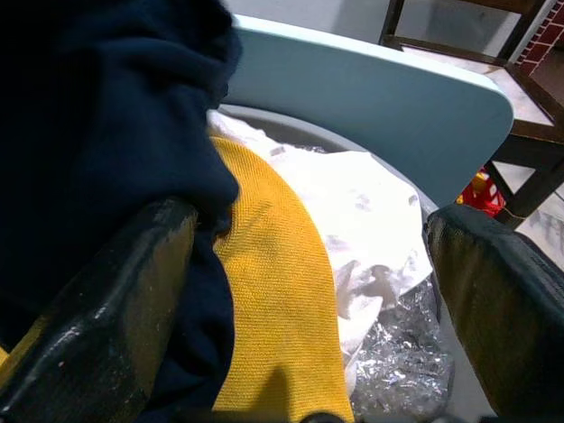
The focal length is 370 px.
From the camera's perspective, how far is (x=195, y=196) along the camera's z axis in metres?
0.095

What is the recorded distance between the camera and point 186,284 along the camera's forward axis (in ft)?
0.336

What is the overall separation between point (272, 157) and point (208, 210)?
0.251 feet

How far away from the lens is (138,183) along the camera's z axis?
0.086m

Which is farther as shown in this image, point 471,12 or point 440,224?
point 471,12

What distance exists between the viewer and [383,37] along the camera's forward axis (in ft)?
2.728

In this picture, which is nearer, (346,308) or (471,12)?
(346,308)

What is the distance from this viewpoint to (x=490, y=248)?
0.074 m

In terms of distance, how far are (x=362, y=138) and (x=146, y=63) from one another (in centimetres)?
19.9

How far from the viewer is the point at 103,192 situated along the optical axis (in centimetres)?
8.5

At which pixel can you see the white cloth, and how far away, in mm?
(353, 209), 175 mm

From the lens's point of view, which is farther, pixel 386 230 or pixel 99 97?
pixel 386 230

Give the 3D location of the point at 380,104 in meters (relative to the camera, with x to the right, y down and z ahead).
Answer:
(0.069, -0.076, 0.252)

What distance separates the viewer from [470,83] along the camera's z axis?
242mm

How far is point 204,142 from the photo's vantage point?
0.348 ft

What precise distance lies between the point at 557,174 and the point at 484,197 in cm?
23.2

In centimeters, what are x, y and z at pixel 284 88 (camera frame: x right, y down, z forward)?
(0.2, -8.5, 24.8)

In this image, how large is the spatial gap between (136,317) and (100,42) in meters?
0.071
